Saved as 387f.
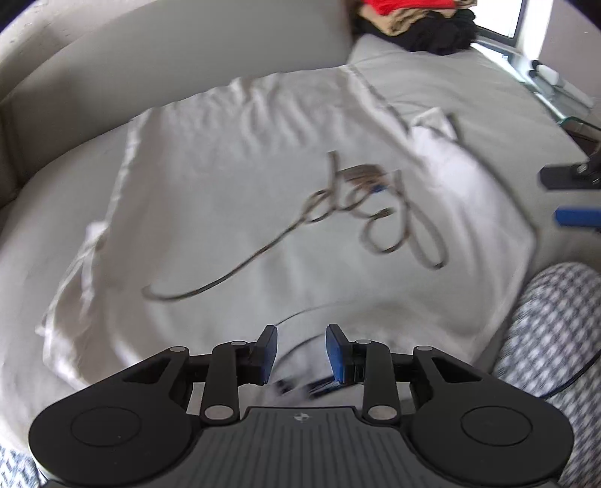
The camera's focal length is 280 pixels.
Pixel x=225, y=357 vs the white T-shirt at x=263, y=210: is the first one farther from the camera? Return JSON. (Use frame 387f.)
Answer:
{"answer": false}
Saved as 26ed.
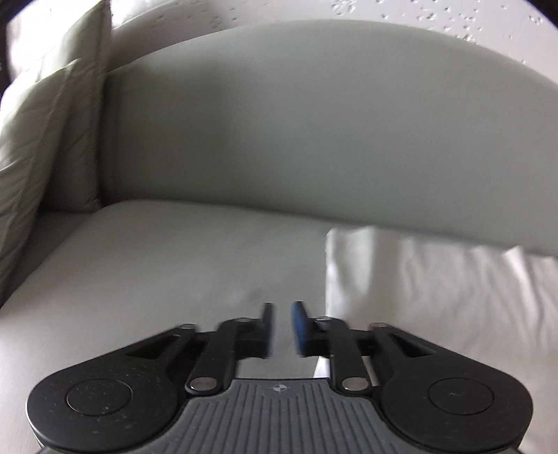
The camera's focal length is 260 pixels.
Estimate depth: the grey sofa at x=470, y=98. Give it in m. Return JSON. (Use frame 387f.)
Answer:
{"answer_m": 0.298}
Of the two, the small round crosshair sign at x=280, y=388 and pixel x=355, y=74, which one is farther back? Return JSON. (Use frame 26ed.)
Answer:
{"answer": "pixel x=355, y=74"}
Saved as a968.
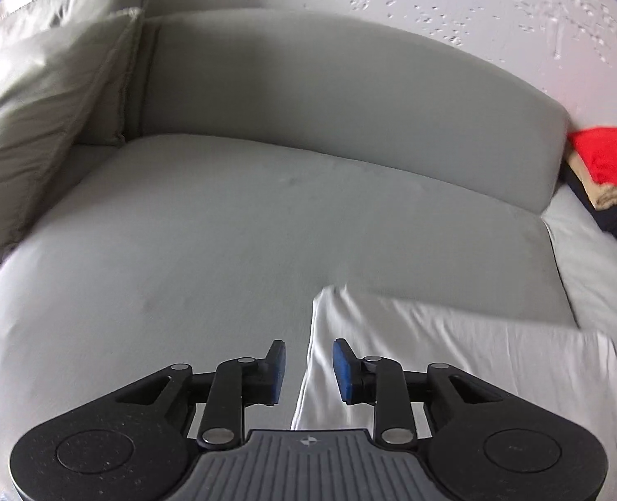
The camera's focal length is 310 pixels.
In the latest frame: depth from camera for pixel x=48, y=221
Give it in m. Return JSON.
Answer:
{"answer_m": 0.309}
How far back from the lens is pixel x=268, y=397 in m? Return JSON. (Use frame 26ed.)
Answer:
{"answer_m": 0.056}
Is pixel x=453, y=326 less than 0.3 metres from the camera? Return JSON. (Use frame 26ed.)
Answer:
{"answer": true}
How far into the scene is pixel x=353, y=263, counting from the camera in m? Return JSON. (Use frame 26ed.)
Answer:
{"answer_m": 0.228}
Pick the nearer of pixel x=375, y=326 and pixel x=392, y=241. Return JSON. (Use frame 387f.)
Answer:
{"answer": "pixel x=375, y=326"}
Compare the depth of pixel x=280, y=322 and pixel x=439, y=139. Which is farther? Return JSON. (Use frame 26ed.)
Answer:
{"answer": "pixel x=439, y=139"}
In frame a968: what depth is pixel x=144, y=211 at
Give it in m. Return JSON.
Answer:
{"answer_m": 0.338}
